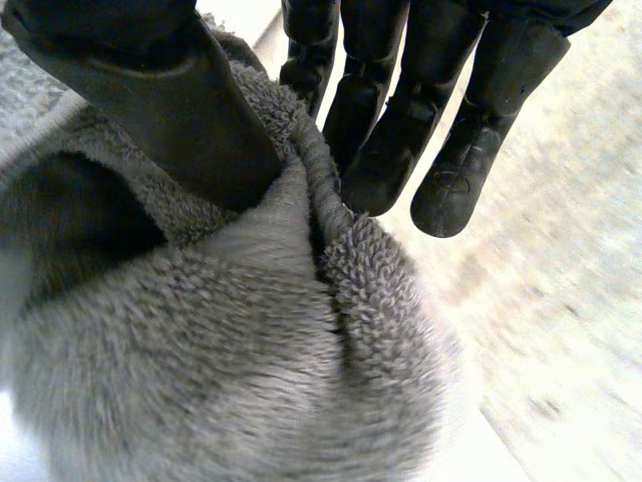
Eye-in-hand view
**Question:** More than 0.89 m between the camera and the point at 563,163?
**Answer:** No.

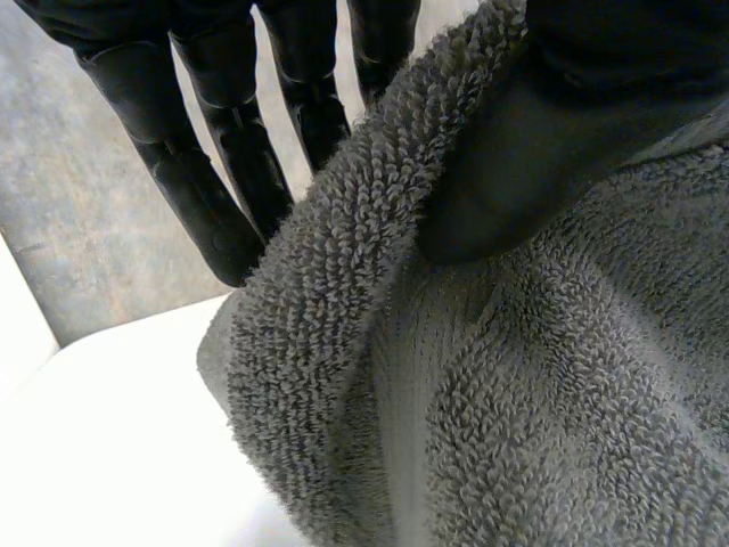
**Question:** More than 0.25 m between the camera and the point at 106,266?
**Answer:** Yes.

